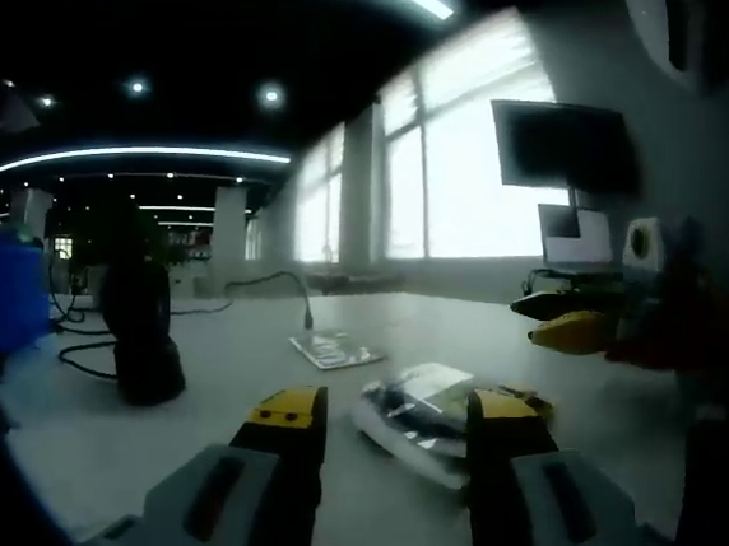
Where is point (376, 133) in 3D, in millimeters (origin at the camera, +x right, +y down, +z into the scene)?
(98, -1416, 2483)

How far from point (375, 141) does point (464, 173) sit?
1210 mm

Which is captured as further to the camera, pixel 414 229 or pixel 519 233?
pixel 414 229

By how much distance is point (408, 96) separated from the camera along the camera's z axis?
2.048 metres

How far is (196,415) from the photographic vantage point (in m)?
0.212

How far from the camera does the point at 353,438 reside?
197mm

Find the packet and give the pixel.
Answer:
[417,407]

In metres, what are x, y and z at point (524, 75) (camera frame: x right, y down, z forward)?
(0.937, -1.233, 1.109)

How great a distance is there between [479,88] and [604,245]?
1.364 meters

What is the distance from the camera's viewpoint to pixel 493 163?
142.8 centimetres

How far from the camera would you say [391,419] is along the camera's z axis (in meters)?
0.214

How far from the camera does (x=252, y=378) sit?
323 millimetres

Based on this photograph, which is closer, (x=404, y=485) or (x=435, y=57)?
(x=404, y=485)

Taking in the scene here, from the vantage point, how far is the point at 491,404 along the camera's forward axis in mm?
92

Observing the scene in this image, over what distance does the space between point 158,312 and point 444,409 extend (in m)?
0.292

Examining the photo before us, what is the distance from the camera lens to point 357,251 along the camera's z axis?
2.675 m

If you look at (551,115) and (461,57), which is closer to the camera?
(551,115)

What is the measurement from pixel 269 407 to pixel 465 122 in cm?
198.7
